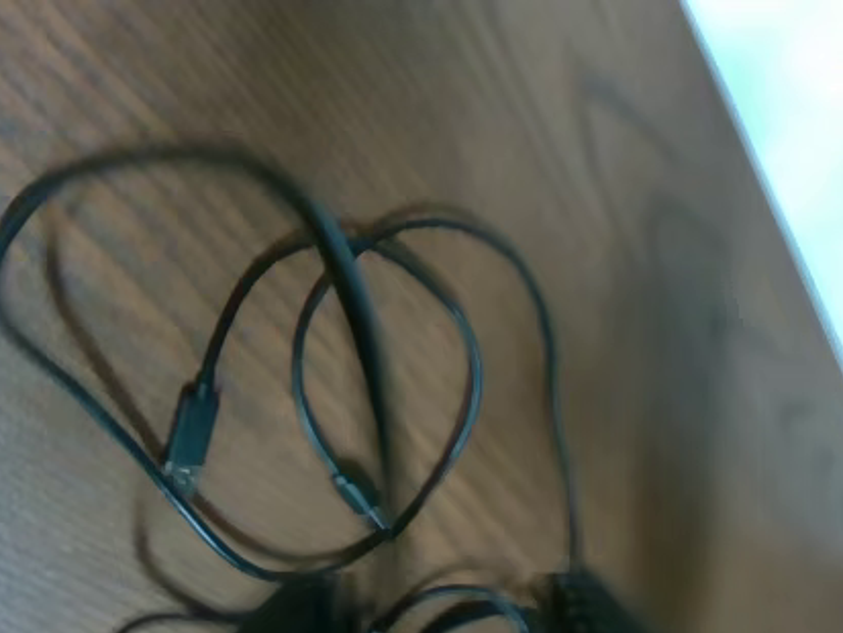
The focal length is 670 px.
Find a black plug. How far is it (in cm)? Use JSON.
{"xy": [201, 399], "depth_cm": 25.8}
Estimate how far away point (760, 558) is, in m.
0.55
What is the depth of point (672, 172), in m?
0.41
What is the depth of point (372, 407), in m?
0.31
